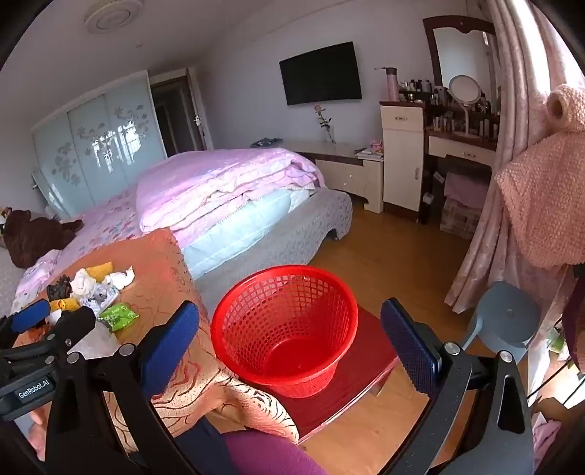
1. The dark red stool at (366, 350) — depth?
39.5 centimetres
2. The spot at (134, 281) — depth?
32.5 centimetres
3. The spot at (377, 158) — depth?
133.3 centimetres
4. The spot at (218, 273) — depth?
86.6 centimetres
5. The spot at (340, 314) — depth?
32.2 centimetres
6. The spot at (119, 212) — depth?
120.7 centimetres
